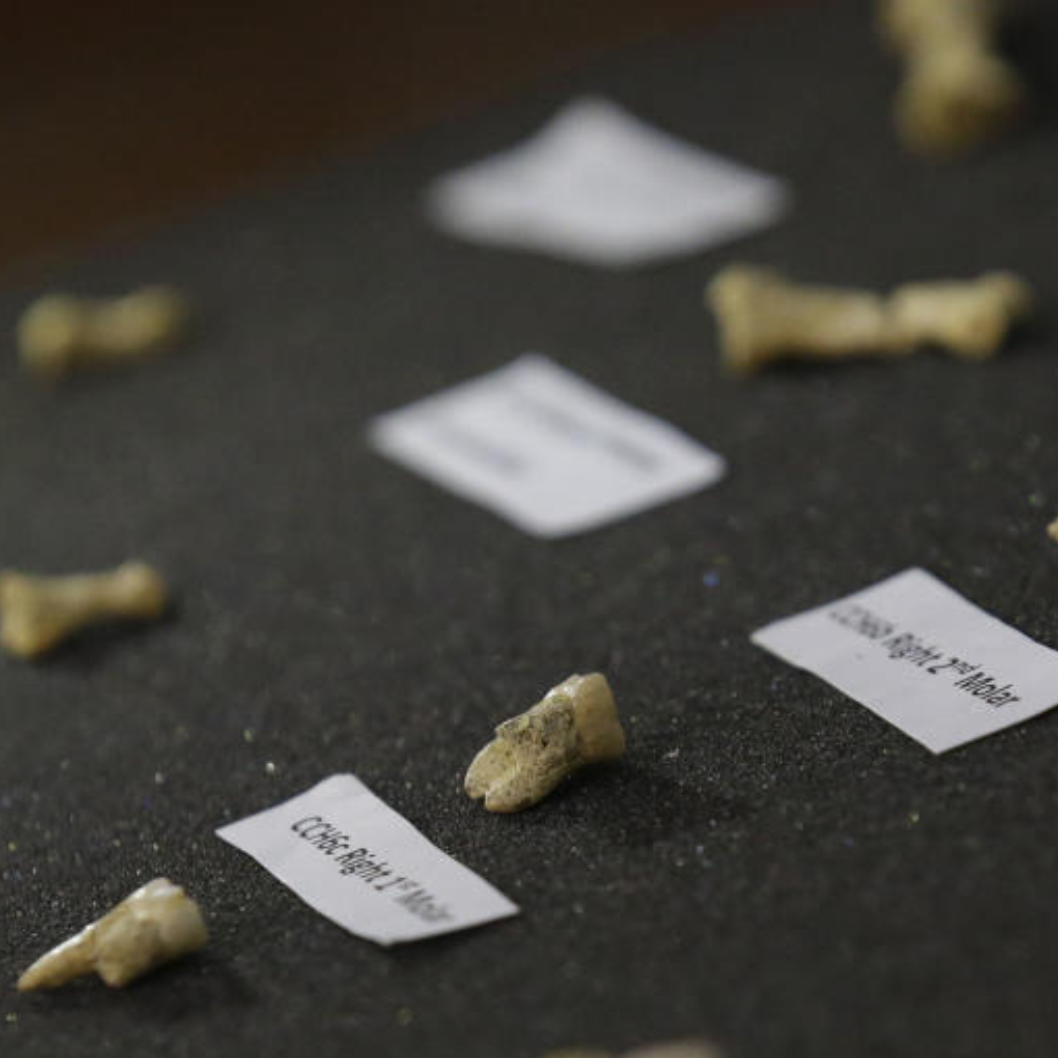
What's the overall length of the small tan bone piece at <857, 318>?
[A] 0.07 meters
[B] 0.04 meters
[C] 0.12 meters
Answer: [B] 0.04 meters
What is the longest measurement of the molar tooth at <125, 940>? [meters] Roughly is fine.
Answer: 0.02 meters.
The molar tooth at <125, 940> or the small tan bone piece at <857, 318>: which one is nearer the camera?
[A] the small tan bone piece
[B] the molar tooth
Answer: [B] the molar tooth
